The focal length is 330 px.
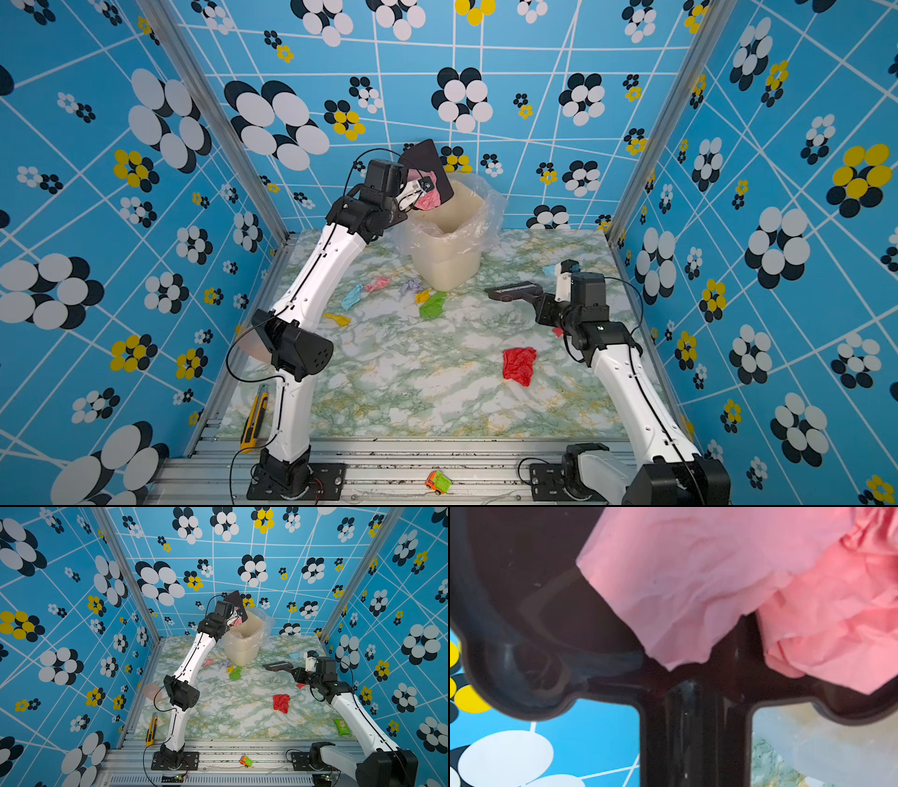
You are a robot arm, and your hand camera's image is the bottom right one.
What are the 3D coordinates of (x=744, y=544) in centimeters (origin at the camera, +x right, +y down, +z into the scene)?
(1.6, -2.2, 7.6)

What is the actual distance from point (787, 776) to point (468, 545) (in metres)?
0.471

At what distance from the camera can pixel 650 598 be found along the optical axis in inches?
3.16

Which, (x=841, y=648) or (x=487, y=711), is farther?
(x=487, y=711)

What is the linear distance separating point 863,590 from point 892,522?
1.4cm

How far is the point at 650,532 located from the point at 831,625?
4.7cm

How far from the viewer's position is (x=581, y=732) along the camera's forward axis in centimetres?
38.9

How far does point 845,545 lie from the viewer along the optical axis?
73mm

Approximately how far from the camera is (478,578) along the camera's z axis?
9.7 centimetres

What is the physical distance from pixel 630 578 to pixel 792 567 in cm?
3.8

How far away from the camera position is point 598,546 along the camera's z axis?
0.269 ft

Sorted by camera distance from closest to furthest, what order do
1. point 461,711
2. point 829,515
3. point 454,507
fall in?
point 829,515, point 454,507, point 461,711

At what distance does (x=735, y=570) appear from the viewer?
77 mm

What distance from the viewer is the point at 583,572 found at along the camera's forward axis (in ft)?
0.270

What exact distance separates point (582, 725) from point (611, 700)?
1.040ft

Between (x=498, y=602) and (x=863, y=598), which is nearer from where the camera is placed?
(x=863, y=598)

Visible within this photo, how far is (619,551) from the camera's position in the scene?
8.1cm

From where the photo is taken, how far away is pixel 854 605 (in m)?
0.073

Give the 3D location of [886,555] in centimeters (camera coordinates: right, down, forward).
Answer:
(4.7, -1.9, 7.1)

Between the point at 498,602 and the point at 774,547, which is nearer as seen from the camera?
the point at 774,547

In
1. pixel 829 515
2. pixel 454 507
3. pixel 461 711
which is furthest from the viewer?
pixel 461 711

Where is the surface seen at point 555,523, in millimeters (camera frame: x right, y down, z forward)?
(-33, -32, 96)
